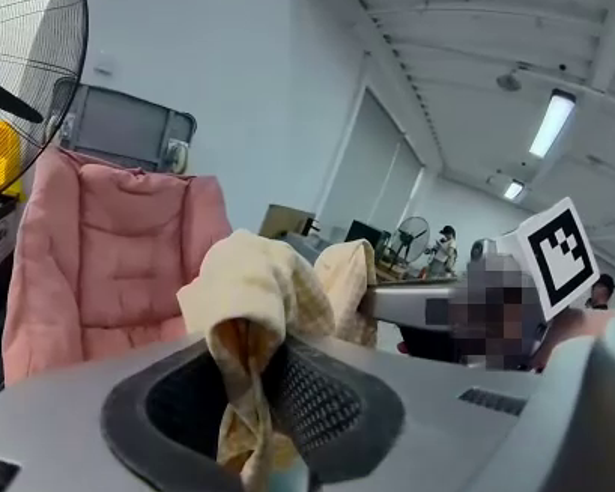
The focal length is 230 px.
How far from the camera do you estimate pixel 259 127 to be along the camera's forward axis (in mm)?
1450

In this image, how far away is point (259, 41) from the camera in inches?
44.13

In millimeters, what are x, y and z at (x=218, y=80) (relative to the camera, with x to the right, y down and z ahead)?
(-483, -993, 1071)

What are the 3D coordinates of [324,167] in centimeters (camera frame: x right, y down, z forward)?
(18.3, -76.8, 221.1)

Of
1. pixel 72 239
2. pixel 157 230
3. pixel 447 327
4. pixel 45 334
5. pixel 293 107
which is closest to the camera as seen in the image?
pixel 447 327

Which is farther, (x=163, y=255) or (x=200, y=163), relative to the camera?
(x=200, y=163)

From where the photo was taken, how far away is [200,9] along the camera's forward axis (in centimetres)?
76.5

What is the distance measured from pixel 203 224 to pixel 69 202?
1.458 feet

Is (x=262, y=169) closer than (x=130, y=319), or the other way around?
(x=130, y=319)

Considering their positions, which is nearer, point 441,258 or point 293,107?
point 293,107

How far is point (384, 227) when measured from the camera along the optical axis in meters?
4.66

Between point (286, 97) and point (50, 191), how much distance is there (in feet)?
5.32

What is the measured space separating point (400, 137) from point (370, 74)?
161.7 centimetres

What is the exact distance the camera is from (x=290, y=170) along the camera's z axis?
1883 millimetres

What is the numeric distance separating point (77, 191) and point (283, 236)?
1728mm

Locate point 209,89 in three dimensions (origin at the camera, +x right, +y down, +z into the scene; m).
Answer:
(-0.533, -0.926, 1.060)

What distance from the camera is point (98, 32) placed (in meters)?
0.48

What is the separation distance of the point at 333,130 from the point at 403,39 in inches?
49.10

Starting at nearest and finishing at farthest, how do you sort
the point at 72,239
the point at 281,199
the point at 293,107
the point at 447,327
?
the point at 447,327, the point at 72,239, the point at 293,107, the point at 281,199

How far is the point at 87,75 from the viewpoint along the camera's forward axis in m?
0.55

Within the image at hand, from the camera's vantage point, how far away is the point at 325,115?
190.2 cm

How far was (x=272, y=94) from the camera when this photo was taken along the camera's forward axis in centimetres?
140.0

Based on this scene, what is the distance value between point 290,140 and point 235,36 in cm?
88.4
